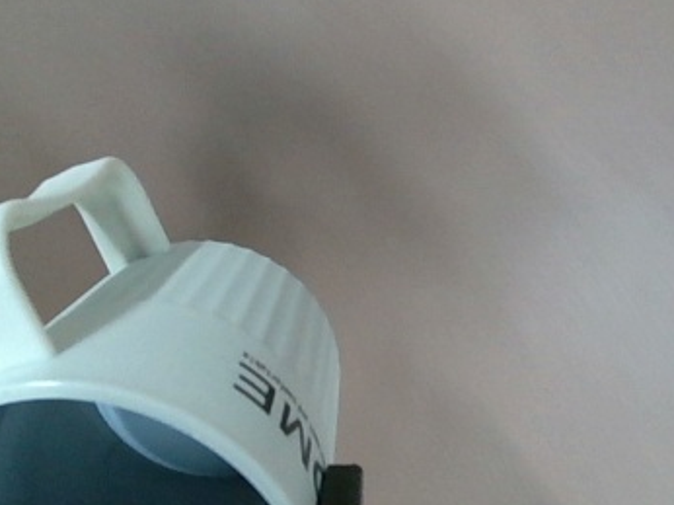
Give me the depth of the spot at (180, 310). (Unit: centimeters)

The spot at (180, 310) sits about 14.9 cm away.

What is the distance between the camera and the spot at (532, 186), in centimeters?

Roughly 32.3 cm.

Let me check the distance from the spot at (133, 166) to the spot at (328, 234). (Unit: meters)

About 0.097 m apart.

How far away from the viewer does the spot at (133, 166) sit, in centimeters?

I'd say 35.5 cm.

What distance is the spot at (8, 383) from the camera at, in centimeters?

Depth: 12.4 cm.

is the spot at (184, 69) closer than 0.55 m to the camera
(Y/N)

Y

